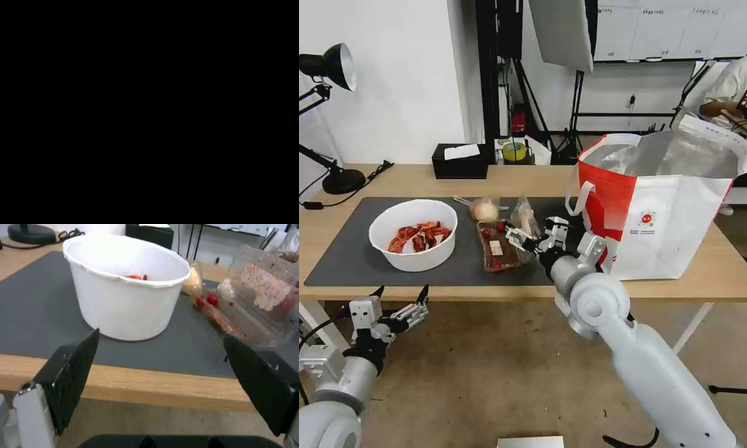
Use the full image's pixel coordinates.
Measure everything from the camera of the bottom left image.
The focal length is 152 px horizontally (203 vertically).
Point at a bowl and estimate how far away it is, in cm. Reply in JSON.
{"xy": [125, 292], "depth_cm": 21.1}
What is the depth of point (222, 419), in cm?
114.5
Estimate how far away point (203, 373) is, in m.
0.249
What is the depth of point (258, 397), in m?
0.086
